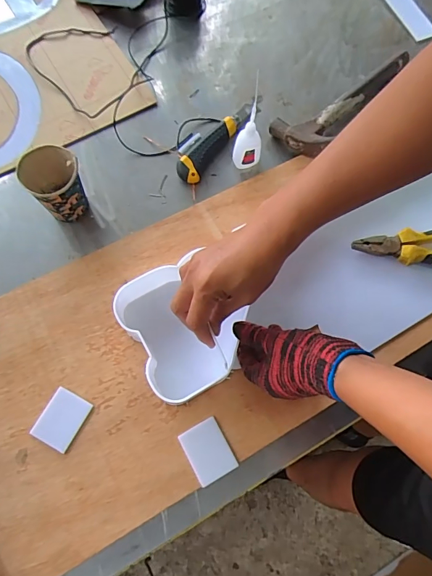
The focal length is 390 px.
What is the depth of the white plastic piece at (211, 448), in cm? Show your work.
Edges: (194, 426), (221, 478)
Physical size ~ 7.0 cm
Size in the image = sqrt((221 - 194)**2 + (478 - 426)**2) = 59 px
Distance from the camera = focal length * physical size / size in the image = 390 * 7.0 / 59 = 46.3 cm
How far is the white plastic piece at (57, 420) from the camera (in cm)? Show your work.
Edges: (77, 394), (45, 444)
Physical size ~ 7.2 cm
Size in the image = sqrt((77 - 45)**2 + (444 - 394)**2) = 59 px
Distance from the camera = focal length * physical size / size in the image = 390 * 7.2 / 59 = 47.6 cm
